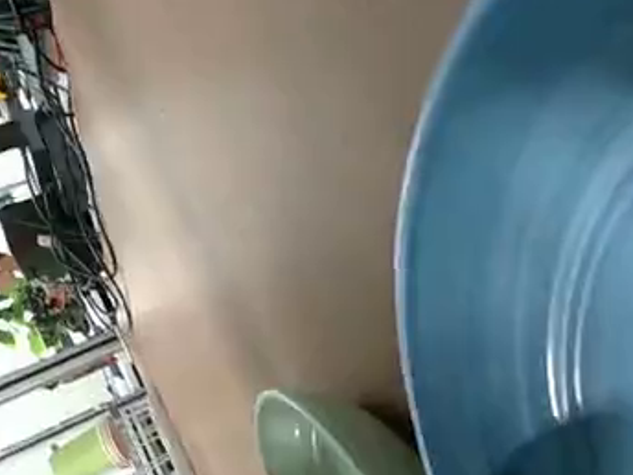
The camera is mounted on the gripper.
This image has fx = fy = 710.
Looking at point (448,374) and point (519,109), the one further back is point (448,374).
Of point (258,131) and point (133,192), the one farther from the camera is point (133,192).
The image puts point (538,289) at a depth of 4.8 inches.
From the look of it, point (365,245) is 8.0 inches from the camera.
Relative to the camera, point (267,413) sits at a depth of 10.6 inches.
